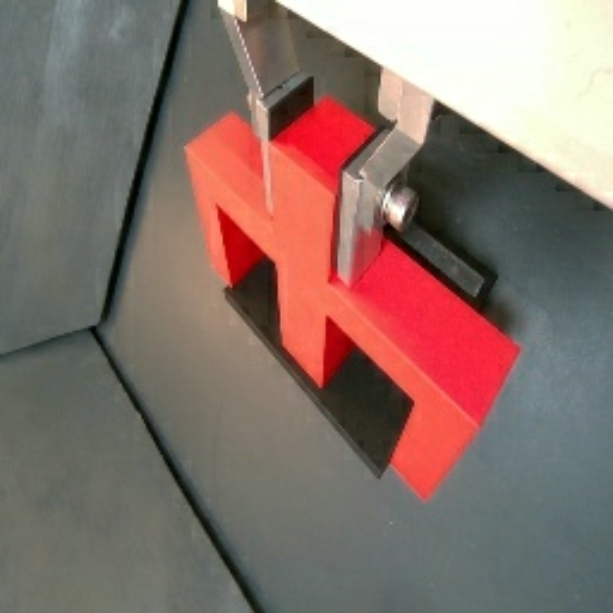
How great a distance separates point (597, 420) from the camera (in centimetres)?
16.0

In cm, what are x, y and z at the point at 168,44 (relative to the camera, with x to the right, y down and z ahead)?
(-10.1, -15.1, 28.5)

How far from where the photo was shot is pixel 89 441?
327mm

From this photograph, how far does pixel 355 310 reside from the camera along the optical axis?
13.6 cm

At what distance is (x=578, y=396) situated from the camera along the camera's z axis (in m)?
0.164

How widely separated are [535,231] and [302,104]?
0.116m

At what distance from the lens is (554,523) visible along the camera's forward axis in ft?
0.561

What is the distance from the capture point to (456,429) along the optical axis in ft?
0.415

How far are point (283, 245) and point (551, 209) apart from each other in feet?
0.396

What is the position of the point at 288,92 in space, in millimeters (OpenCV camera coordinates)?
(-4, -55, 128)

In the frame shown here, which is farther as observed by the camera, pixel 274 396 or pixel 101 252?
pixel 101 252

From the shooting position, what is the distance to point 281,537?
0.261 meters

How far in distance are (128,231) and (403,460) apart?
0.948 ft

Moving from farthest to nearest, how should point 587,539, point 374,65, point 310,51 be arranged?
1. point 310,51
2. point 374,65
3. point 587,539

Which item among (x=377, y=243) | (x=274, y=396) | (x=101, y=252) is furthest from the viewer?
(x=101, y=252)

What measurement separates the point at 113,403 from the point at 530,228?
0.339 m

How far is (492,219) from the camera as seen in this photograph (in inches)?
7.06

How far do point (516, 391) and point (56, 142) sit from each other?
35.1 centimetres

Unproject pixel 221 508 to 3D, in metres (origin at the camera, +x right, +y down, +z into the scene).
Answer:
(-0.062, 0.120, 0.293)

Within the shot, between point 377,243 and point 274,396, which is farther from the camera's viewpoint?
point 274,396

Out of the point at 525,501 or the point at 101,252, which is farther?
the point at 101,252

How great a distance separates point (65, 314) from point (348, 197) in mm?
342

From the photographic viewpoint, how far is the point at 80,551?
290 mm
